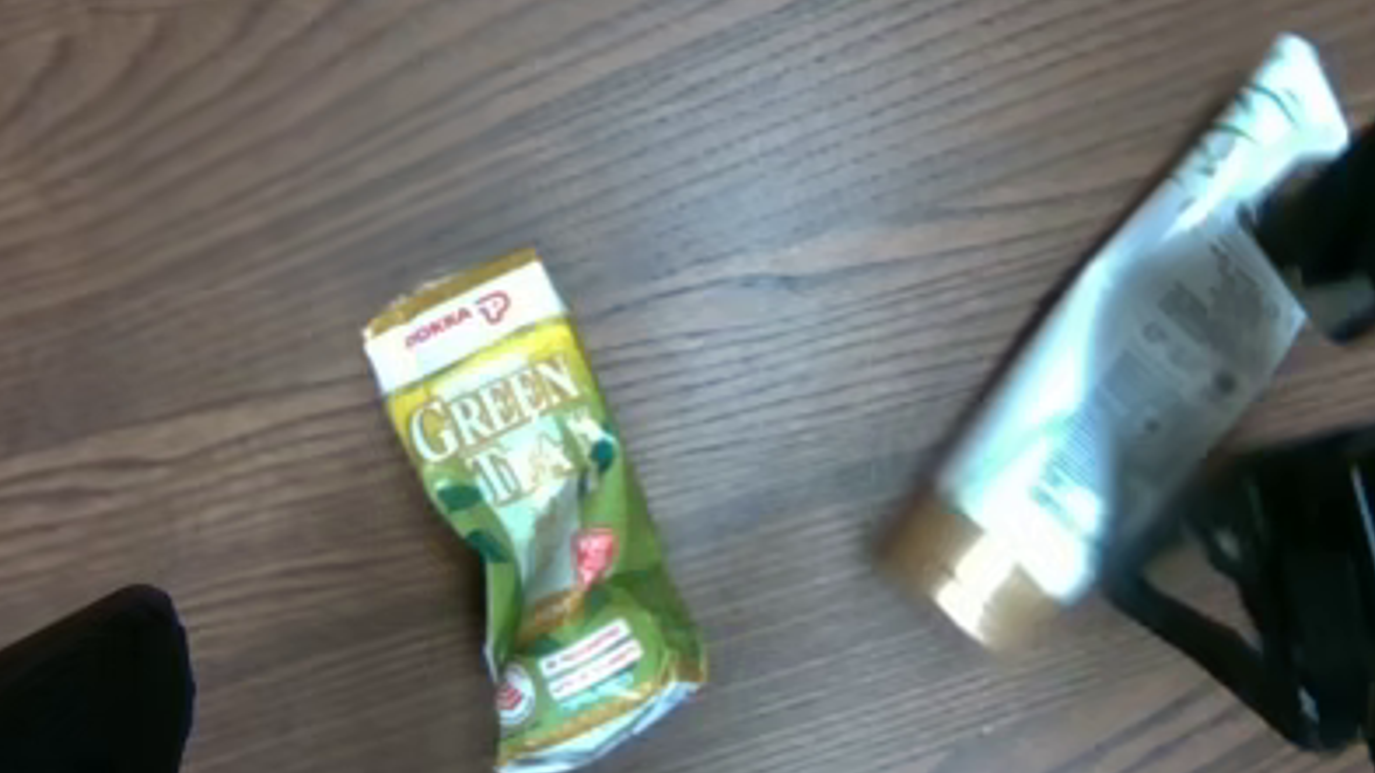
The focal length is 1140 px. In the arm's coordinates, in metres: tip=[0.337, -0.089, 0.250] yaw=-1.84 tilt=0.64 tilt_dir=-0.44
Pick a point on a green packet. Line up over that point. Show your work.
Green packet: at (491, 389)
Going straight down, the gripper lands at: (654, 509)
Error right in the image ≈ -0.044 m
Error up in the image ≈ 0.031 m
Image right, in the arm's axes = (cos(yaw), sin(yaw)) = (cos(-1.84), sin(-1.84)) = (-0.266, -0.964)
Image up, in the arm's axes = (-sin(yaw), cos(yaw)) = (0.964, -0.266)
Move = error right × image right + error up × image up = -0.044 × (-0.266, -0.964) + 0.031 × (0.964, -0.266) = (0.042, 0.034) m
Goal = tip + move = (0.337, -0.089) + (0.042, 0.034) = (0.379, -0.055) m
Distance to move = √(0.042² + 0.034²) = 0.054 m
Already lined up (within 0.02 m)? 0.054 ≥ 0.02, so no
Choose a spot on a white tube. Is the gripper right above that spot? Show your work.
White tube: at (1152, 355)
Going straight down, the gripper lands at: (654, 509)
Error right in the image ≈ 0.152 m
Error up in the image ≈ 0.047 m
Image right, in the arm's axes = (cos(yaw), sin(yaw)) = (cos(-1.84), sin(-1.84)) = (-0.266, -0.964)
Image up, in the arm's axes = (-sin(yaw), cos(yaw)) = (0.964, -0.266)
Move = error right × image right + error up × image up = 0.152 × (-0.266, -0.964) + 0.047 × (0.964, -0.266) = (0.005, -0.159) m
Goal = tip + move = (0.337, -0.089) + (0.005, -0.159) = (0.342, -0.248) m
Distance to move = √(0.005² + (-0.159)²) = 0.159 m
Lined up (within 0.02 m)? 0.159 ≥ 0.02, so no
